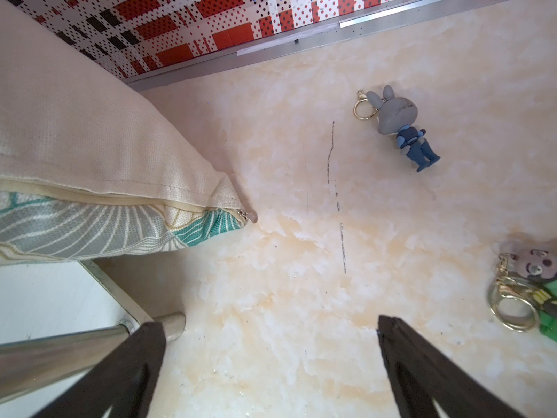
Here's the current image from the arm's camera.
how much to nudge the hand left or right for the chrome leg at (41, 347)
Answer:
5.7in to the left to line up with the chrome leg at (41, 347).
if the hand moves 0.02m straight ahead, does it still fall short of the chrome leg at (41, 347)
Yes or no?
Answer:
yes
